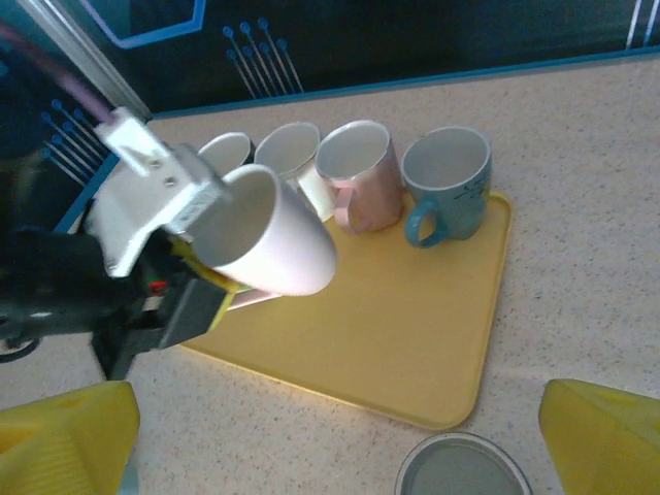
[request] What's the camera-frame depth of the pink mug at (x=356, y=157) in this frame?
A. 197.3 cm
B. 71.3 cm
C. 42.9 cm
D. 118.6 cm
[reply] C.
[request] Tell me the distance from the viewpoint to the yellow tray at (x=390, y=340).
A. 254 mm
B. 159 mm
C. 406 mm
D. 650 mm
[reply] C.
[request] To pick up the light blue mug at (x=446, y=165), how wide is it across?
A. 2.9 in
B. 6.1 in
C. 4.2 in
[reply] A.
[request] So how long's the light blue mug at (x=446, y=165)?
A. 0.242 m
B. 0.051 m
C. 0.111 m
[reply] C.
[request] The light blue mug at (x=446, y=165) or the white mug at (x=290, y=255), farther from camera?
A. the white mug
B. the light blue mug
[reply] B.
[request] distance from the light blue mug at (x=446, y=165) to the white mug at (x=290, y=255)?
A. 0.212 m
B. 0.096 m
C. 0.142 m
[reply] A.
